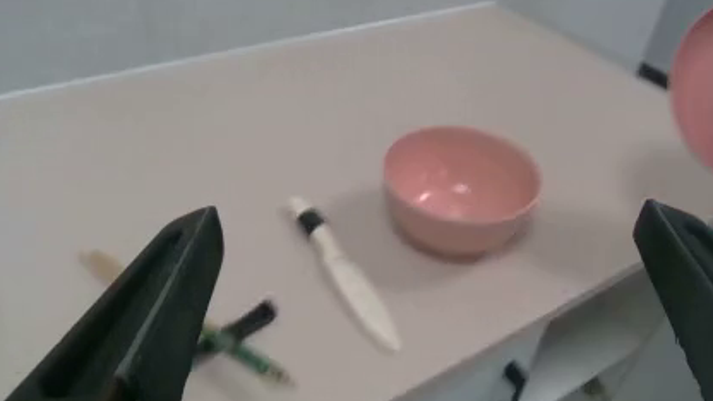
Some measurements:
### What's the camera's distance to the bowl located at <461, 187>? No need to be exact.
About 56cm.

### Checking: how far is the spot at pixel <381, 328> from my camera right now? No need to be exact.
That's 43cm.

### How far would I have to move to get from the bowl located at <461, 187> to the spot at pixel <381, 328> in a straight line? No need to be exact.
Around 19cm.

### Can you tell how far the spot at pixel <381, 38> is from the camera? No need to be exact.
About 90cm from the camera.

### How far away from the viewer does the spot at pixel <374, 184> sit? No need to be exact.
Close to 59cm.

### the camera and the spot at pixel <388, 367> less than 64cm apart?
Yes

